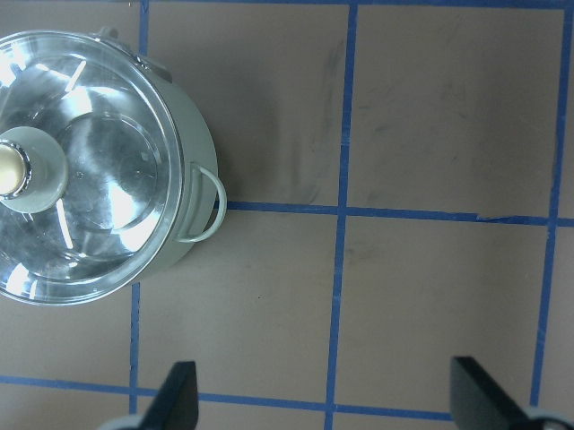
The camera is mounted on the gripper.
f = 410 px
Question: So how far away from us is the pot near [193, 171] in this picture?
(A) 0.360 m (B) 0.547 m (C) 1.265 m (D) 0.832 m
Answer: (A)

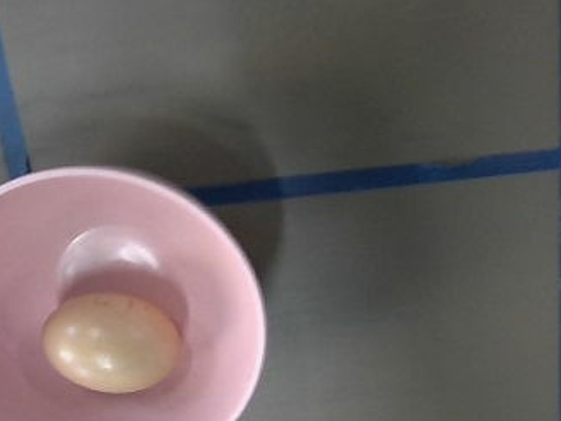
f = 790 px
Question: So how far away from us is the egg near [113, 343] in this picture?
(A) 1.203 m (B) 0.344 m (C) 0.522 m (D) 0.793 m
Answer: (B)

